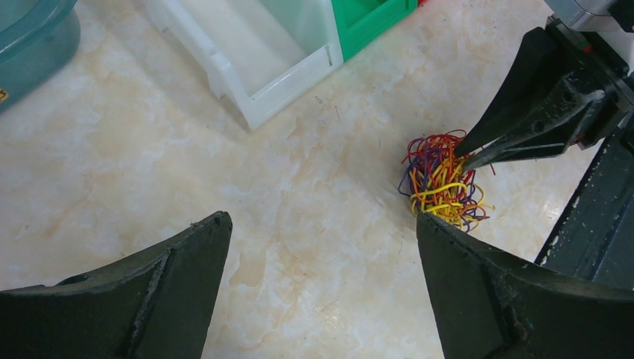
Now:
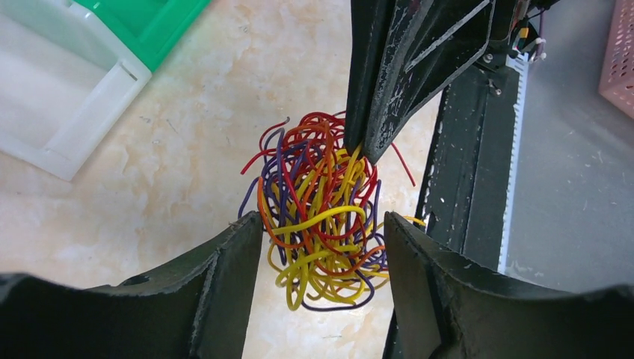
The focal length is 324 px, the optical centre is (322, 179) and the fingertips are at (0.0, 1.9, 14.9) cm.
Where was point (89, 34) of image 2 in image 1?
[316, 14]
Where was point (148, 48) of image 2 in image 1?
[350, 40]
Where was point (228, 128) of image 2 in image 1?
[382, 131]
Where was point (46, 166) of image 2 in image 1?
[246, 112]
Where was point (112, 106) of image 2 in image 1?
[307, 81]
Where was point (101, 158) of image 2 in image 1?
[275, 119]
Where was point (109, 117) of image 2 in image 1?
[301, 89]
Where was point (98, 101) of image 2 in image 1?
[300, 72]
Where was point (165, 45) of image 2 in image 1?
[363, 42]
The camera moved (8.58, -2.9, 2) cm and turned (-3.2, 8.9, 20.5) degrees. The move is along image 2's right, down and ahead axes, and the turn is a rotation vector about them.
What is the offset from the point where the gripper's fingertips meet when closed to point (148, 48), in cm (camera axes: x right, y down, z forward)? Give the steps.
In image 1: (350, 40)
Lens distortion: small
Corrected for the turn = (350, 40) rotated by (3.2, -8.9, -20.5) degrees = (245, 25)
Parallax in x = 245 − 148 = 97 px
Pixels from centre = 245 − 322 = -77 px
Depth = (focal length × move right − pixels from centre × move ahead) / parallax = (324 × 8.58 − (-77) × 2) / 97 = (2779.92 − (-154)) / 97 = 2933.92 / 97 = 30.2 cm
Right of the camera ≈ -16.4 cm
Down from the camera ≈ -12.4 cm
From the fingertips = (right, down, depth) − fingertips = (-16.4, -12.4, 30.2) − (0.0, 1.9, 14.9) = (-16.4, -14.3, 15.3) cm
Between the fingers? no
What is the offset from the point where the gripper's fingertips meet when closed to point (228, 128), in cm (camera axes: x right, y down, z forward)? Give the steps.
In image 1: (382, 131)
Lens distortion: small
Corrected for the turn = (382, 131) rotated by (3.2, -8.9, -20.5) degrees = (309, 104)
Parallax in x = 309 − 228 = 81 px
Pixels from centre = 309 − 322 = -13 px
Depth = (focal length × move right − pixels from centre × move ahead) / parallax = (324 × 8.58 − (-13) × 2) / 81 = (2779.92 − (-26)) / 81 = 2805.92 / 81 = 34.6 cm
Right of the camera = (x − centre x) × depth / focal length = (228 − 322) × 34.6 / 324 = -10.0 cm
Down from the camera = (y − centre y) × depth / focal length = (128 − 179) × 34.6 / 324 = -5.4 cm
From the fingertips = (right, down, depth) − fingertips = (-10.0, -5.4, 34.6) − (0.0, 1.9, 14.9) = (-10.0, -7.3, 19.7) cm
Between the fingers? no
